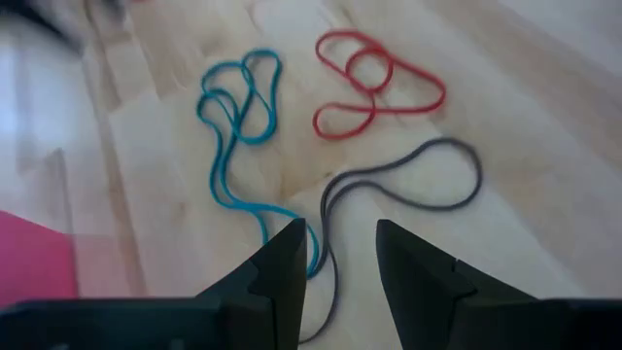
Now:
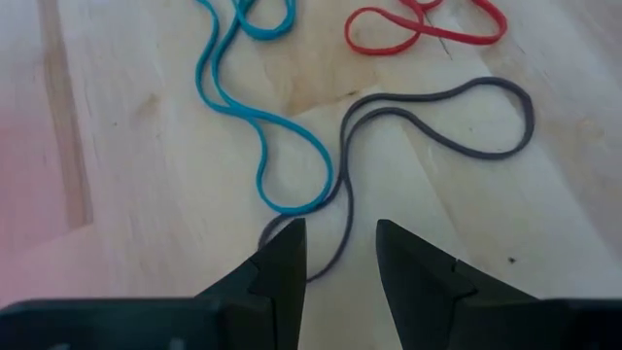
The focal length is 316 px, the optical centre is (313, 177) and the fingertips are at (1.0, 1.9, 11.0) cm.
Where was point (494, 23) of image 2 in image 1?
[436, 89]
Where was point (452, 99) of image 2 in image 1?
[410, 163]
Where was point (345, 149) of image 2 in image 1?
[326, 224]
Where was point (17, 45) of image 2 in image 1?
[92, 182]
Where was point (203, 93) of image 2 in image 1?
[216, 196]
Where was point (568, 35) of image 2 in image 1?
[502, 86]
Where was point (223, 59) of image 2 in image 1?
[227, 166]
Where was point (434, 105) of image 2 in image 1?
[396, 171]
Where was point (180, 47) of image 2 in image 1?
[197, 162]
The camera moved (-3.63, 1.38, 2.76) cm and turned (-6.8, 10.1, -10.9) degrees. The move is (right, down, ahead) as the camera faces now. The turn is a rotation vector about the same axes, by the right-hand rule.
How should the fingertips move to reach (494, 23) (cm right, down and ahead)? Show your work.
Same point in image 1: (436, 89)
Lens distortion: small
Without the rotation = (436, 89) rotated by (6.8, -10.1, 10.9) degrees = (396, 73)
Parallax in x = 396 − 494 = -98 px
Pixels from centre = 396 − 313 = 83 px
Depth = (focal length × move right − pixels from centre × move ahead) / parallax = (316 × (-3.63) − 83 × 2.76) / (-98) = (-1147.08 − 229.08) / (-98) = -1376.16 / (-98) = 14.0 cm
Right of the camera ≈ 8.1 cm
Down from the camera ≈ -7.0 cm
From the fingertips = (right, down, depth) − fingertips = (8.1, -7.0, 14.0) − (1.0, 1.9, 11.0) = (7.1, -8.9, 3.0) cm
Is that point where the fingertips would close? no
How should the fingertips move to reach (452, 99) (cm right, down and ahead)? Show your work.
Same point in image 1: (410, 163)
Lens distortion: small
Without the rotation = (410, 163) rotated by (6.8, -10.1, 10.9) degrees = (357, 139)
Parallax in x = 357 − 452 = -95 px
Pixels from centre = 357 − 313 = 44 px
Depth = (focal length × move right − pixels from centre × move ahead) / parallax = (316 × (-3.63) − 44 × 2.76) / (-95) = (-1147.08 − 121.44) / (-95) = -1268.52 / (-95) = 13.4 cm
Right of the camera = (x − centre x) × depth / focal length = (452 − 313) × 13.4 / 316 = 5.9 cm
Down from the camera = (y − centre y) × depth / focal length = (99 − 177) × 13.4 / 316 = -3.3 cm
From the fingertips = (right, down, depth) − fingertips = (5.9, -3.3, 13.4) − (1.0, 1.9, 11.0) = (4.9, -5.2, 2.4) cm
Is that point where the fingertips would close? no
